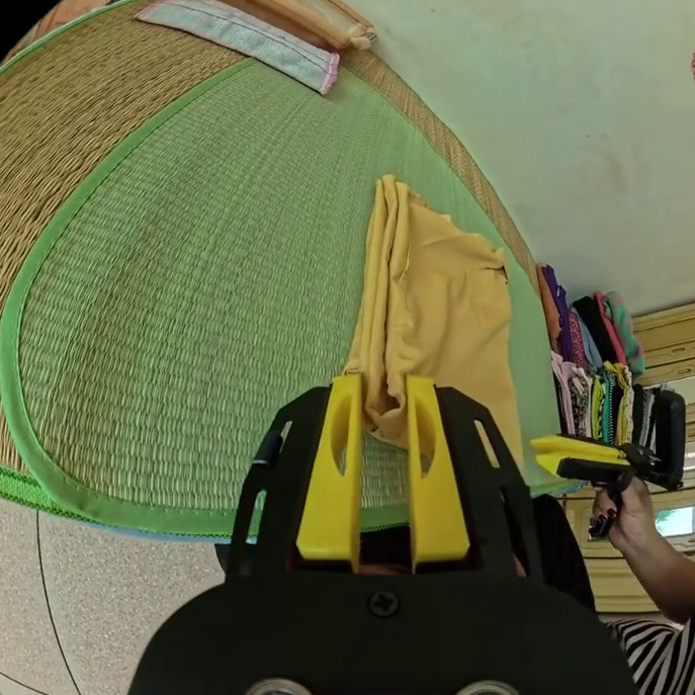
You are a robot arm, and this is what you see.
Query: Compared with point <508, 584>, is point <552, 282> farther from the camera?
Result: yep
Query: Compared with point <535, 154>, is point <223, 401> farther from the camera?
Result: nope
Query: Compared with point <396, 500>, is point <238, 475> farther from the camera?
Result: nope
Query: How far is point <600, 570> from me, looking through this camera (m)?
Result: about 1.094 meters
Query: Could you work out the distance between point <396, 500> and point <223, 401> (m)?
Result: about 0.189 meters
